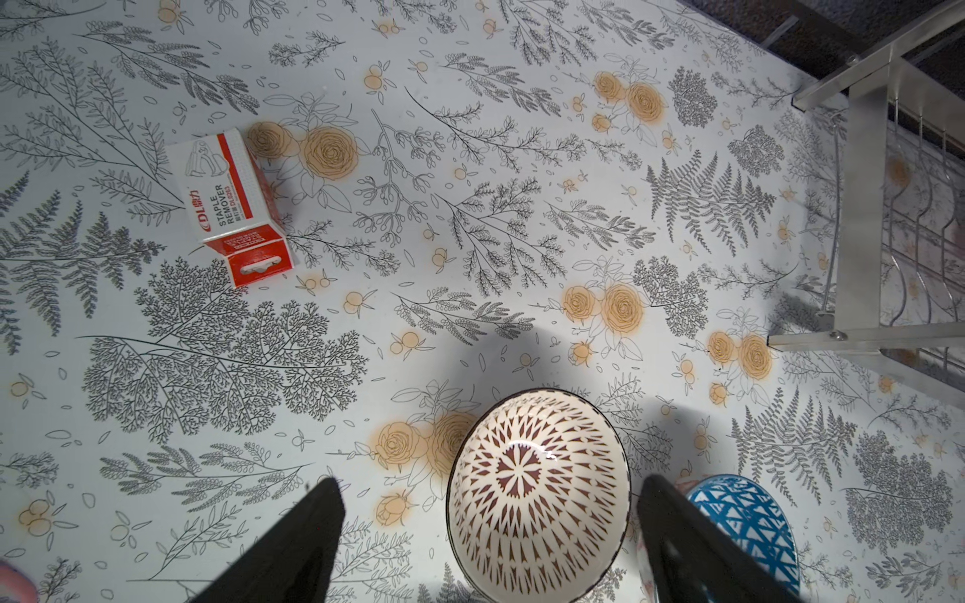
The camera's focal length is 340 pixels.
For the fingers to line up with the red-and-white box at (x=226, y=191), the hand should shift 6.1 in left.
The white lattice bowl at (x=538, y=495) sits 6.6 in from the gripper's fingertips.
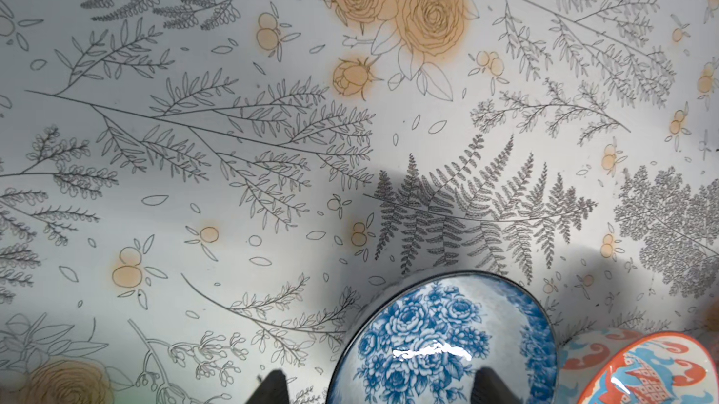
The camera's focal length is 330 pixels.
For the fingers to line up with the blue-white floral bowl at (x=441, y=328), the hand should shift 1.6 in right.
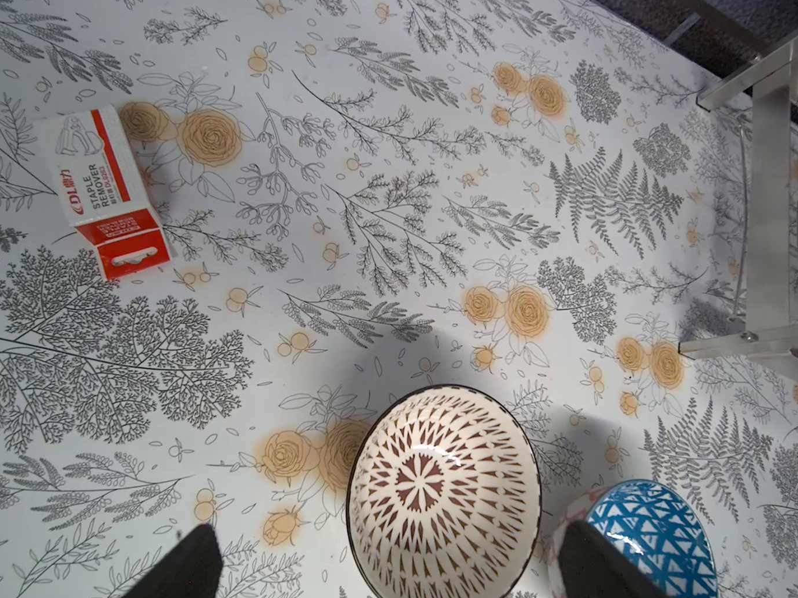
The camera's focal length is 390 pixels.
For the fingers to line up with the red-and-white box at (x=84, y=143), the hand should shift 6.5 in left.
